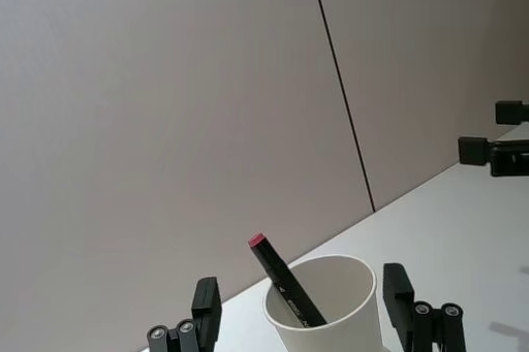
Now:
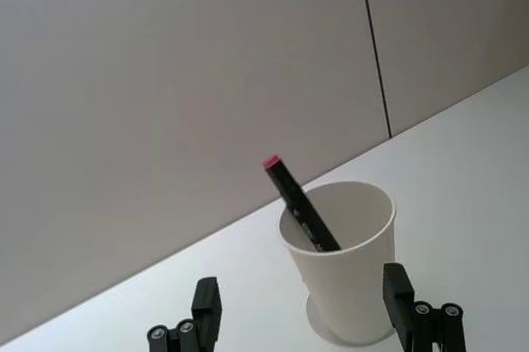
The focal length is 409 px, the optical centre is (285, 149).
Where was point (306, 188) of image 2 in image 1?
[291, 265]
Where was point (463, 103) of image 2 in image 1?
[439, 176]
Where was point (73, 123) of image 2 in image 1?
[64, 208]
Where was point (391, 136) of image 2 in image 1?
[374, 211]
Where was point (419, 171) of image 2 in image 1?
[402, 244]
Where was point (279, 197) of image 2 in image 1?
[265, 276]
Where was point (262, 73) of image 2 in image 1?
[247, 155]
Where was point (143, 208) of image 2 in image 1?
[129, 292]
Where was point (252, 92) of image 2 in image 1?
[238, 173]
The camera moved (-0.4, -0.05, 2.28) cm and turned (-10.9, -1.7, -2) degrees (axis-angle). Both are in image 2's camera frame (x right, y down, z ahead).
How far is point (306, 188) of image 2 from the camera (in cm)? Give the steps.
Same point in image 1: (291, 265)
Lens distortion: small
With the camera's turn undone = (291, 265) rotated by (10.9, 1.7, 2) degrees = (300, 185)
Parallax in x = 300 - 306 = -6 px, too small to triangulate
Estimated depth ≈ 54.5 cm
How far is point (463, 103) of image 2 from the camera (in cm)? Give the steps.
Same point in image 1: (439, 176)
Lens distortion: small
With the camera's turn undone = (439, 176) rotated by (10.9, 1.7, 2) degrees = (454, 103)
Parallax in x = 454 - 463 = -9 px, too small to triangulate
Estimated depth ≈ 63.4 cm
